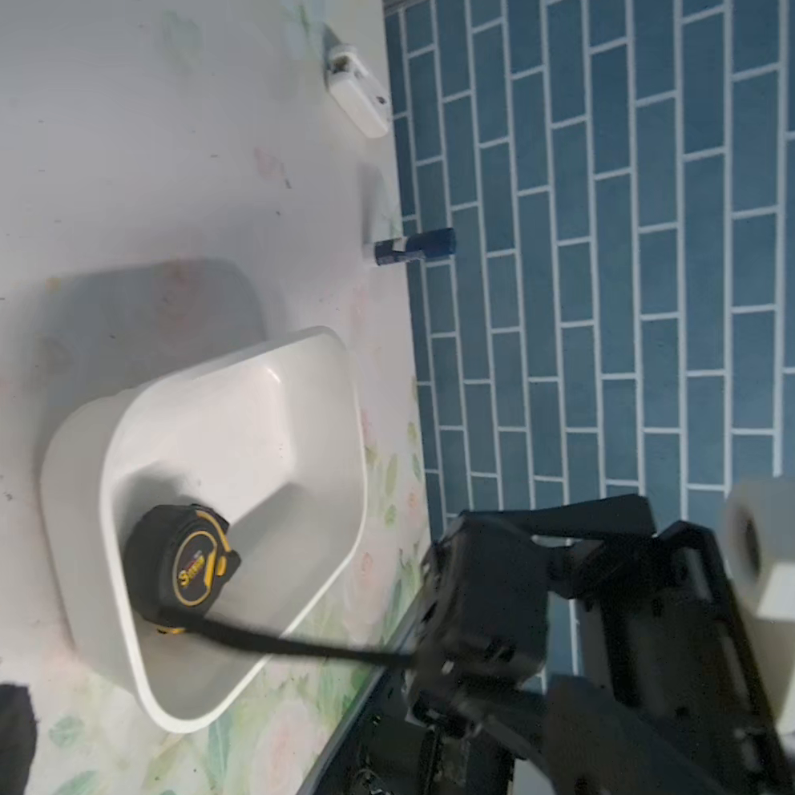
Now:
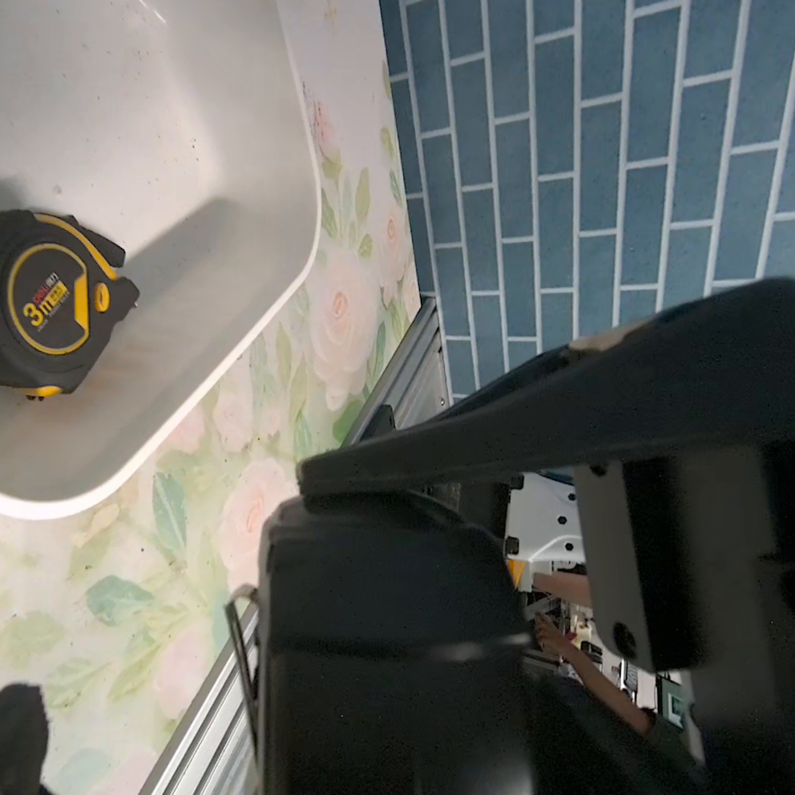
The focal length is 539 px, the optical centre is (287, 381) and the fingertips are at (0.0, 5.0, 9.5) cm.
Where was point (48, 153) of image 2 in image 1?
[197, 459]
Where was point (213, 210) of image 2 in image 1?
[286, 492]
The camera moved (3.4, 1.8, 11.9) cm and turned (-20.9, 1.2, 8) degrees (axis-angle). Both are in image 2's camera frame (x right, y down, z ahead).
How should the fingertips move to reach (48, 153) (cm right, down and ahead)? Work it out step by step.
Same point in image 1: (197, 459)
Lens distortion: small
Corrected for the turn = (197, 459) rotated by (20.9, -1.2, -8) degrees = (182, 273)
Shift in x = 182 - 48 = 134 px
Pixels from centre = 182 - 287 = -105 px
Depth = (focal length * move right - pixels from centre * move ahead) / shift = (539 * 3.4 - (-105) * 11.9) / 134 = (1832.6 - (-1249.5)) / 134 = 3082.1 / 134 = 23.0 cm
Right of the camera: about -10.2 cm
Down from the camera: about -9.1 cm
From the fingertips = (right, down, depth) - fingertips = (-10.2, -9.1, 23.0) - (0.0, 5.0, 9.5) = (-10.2, -14.1, 13.5) cm
Is that point where the fingertips would close? no
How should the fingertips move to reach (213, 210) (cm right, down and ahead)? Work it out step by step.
Same point in image 1: (286, 492)
Lens distortion: small, but non-square pixels can throw off triangulation
Depth: about 31.7 cm
Right of the camera: about -4.3 cm
Down from the camera: about -9.4 cm
From the fingertips = (right, down, depth) - fingertips = (-4.3, -9.4, 31.7) - (0.0, 5.0, 9.5) = (-4.3, -14.4, 22.2) cm
Is that point where the fingertips would close? no
